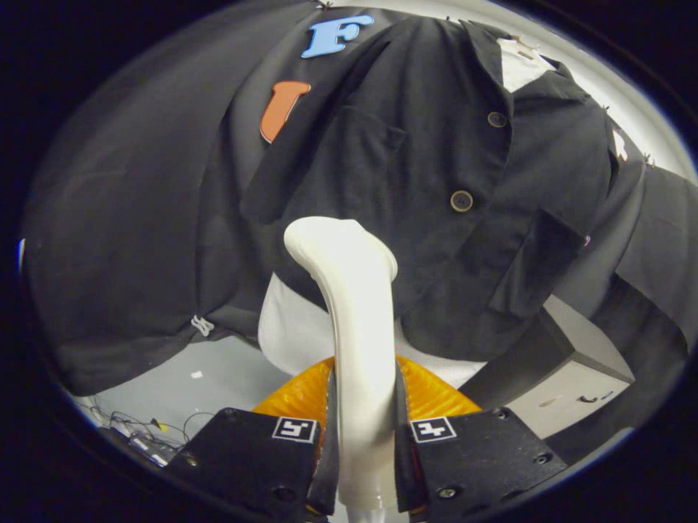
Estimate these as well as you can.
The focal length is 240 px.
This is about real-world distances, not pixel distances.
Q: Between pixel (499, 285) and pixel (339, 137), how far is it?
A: 24.5 cm
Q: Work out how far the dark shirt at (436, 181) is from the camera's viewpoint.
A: 20.6 cm
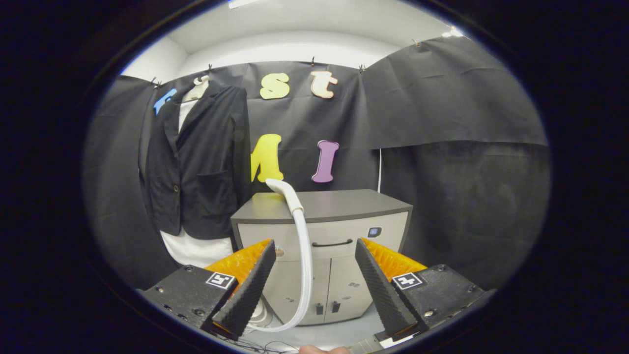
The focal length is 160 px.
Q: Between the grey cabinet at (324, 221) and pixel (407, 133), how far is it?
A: 64.7 cm
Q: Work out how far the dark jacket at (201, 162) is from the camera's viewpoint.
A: 39.7 cm
